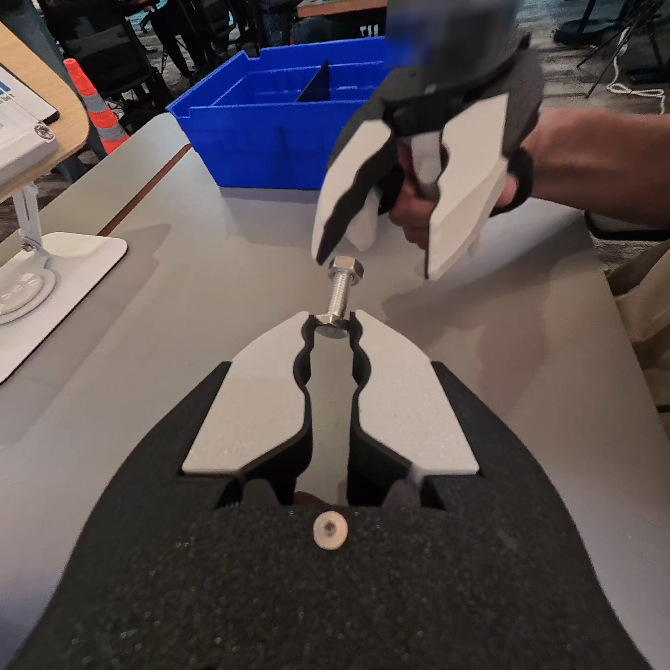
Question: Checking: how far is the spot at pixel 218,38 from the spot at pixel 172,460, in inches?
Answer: 159.1 inches

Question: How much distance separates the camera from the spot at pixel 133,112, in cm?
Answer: 238.9 centimetres

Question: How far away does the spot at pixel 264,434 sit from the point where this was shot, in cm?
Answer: 7.0 centimetres

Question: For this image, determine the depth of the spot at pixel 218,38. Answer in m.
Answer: 2.694 metres

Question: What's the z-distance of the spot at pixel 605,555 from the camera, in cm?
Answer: 15.3 centimetres

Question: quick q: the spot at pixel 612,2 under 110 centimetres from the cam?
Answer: No

